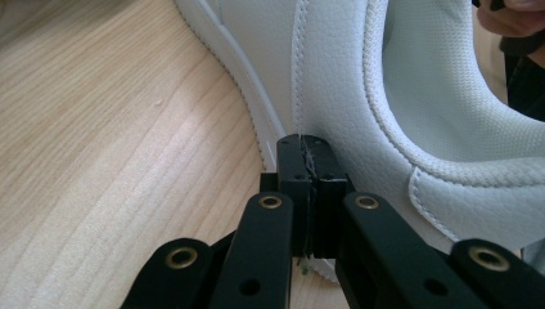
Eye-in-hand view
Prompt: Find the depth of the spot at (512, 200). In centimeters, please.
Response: Roughly 8.2 cm.

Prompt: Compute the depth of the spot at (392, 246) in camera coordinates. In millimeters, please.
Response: Roughly 58 mm.

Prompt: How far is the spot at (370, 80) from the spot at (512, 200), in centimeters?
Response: Roughly 5.5 cm.

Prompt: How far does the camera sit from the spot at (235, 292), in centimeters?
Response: Roughly 4.8 cm.

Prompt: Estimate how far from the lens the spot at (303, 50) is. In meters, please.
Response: Roughly 0.097 m.

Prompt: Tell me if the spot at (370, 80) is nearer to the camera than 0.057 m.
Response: No.

